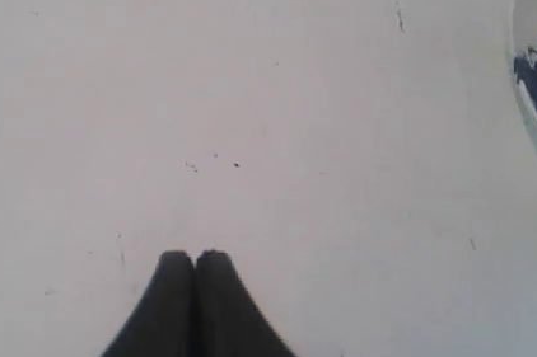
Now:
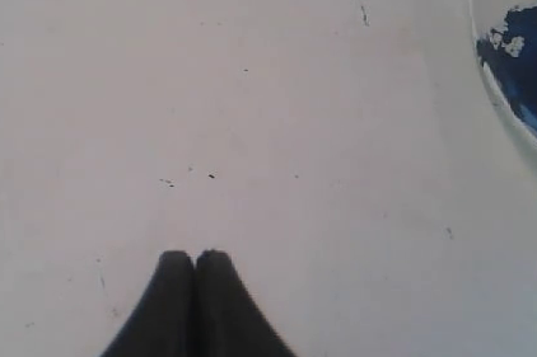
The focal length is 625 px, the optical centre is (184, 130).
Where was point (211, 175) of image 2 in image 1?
[236, 164]
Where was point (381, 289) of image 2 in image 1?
[398, 293]
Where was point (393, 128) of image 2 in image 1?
[422, 137]
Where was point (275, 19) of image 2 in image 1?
[310, 17]
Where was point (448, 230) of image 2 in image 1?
[470, 242]
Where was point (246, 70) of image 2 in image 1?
[277, 65]
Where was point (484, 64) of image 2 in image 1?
[519, 81]
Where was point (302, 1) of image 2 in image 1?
[338, 2]
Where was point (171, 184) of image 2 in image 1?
[194, 170]
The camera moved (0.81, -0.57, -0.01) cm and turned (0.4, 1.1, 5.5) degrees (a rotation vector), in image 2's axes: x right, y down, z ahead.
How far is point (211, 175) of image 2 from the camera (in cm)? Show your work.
Match in image 1: (236, 164)
Lens distortion: small
Without the rotation = (236, 164) rotated by (-0.4, -1.1, -5.5) degrees = (227, 164)
Parallax in x = 227 - 211 = 16 px
Pixels from centre = 227 - 184 = 43 px
Depth = (focal length * move right - pixels from centre * move ahead) / parallax = (625 * 0.81 - 43 * (-0.01)) / 16 = (506.25 - (-0.43)) / 16 = 506.68 / 16 = 31.7 cm
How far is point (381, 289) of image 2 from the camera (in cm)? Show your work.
Match in image 1: (398, 293)
Lens distortion: small
Without the rotation = (398, 293) rotated by (-0.4, -1.1, -5.5) degrees = (400, 276)
Parallax in x = 400 - 381 = 19 px
Pixels from centre = 400 - 184 = 216 px
Depth = (focal length * move right - pixels from centre * move ahead) / parallax = (625 * 0.81 - 216 * (-0.01)) / 19 = (506.25 - (-2.16)) / 19 = 508.41 / 19 = 26.8 cm
